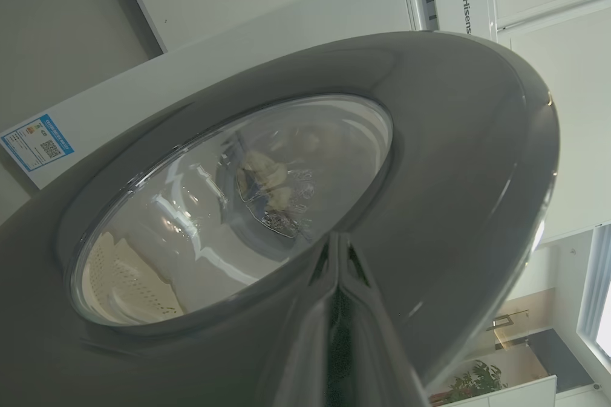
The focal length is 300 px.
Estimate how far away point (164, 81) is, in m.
0.390
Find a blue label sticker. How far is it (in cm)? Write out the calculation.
Location: (37, 143)
Opposite edges: (27, 124), (46, 163)
Size in pixels = sqrt((46 - 27)**2 + (163 - 124)**2) = 43 px
Real size ~ 6.6 cm
Distance from the camera = focal length * real size / size in pixels = 300 * 6.6 / 43 = 46.0 cm
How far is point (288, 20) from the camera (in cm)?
34.7
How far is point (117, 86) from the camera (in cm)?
39.4
